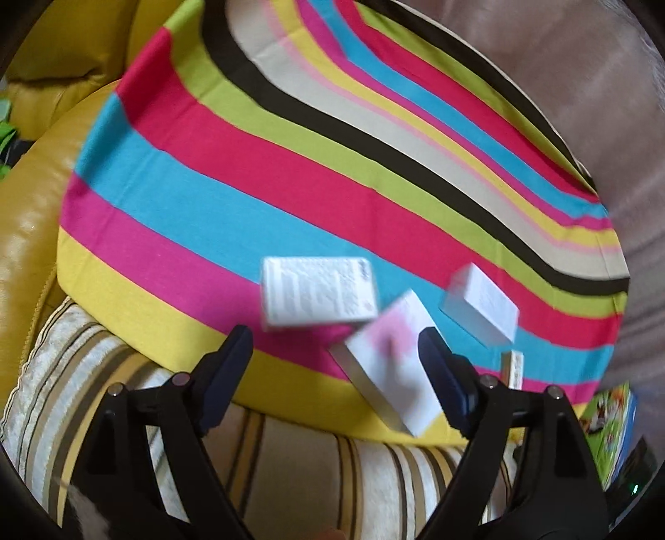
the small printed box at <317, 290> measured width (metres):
0.040
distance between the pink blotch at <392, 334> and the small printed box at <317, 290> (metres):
0.057
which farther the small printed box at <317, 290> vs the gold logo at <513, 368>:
gold logo
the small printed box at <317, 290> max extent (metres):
0.068
